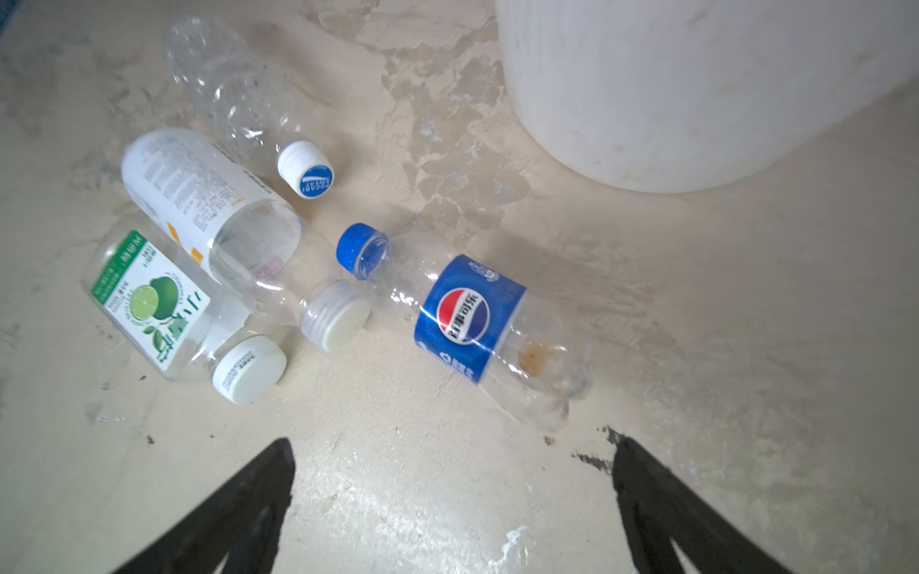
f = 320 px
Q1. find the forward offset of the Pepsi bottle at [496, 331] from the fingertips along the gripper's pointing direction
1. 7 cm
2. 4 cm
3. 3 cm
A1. 1

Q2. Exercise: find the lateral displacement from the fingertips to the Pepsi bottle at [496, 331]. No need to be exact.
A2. 2 cm right

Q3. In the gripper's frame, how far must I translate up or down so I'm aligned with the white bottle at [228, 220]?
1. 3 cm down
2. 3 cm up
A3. 2

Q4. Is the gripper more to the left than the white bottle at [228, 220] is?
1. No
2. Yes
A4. 1

